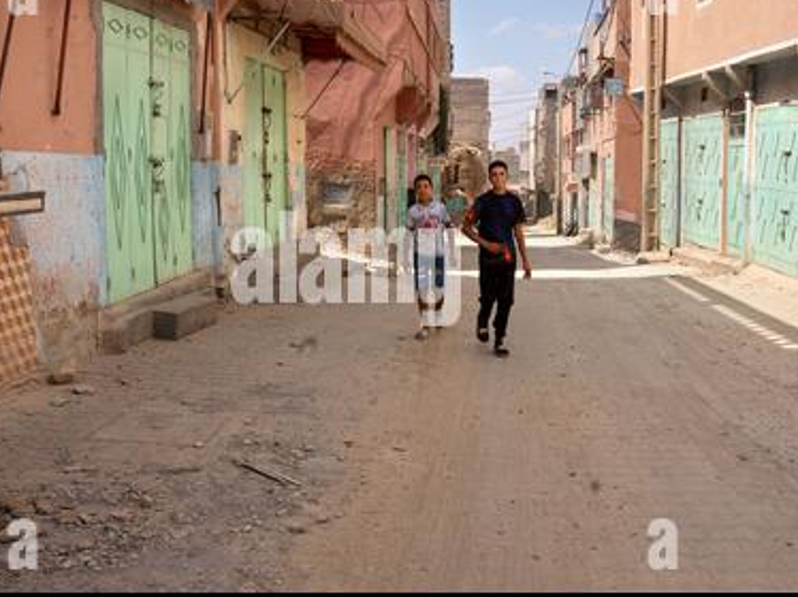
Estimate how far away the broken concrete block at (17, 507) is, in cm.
448.4
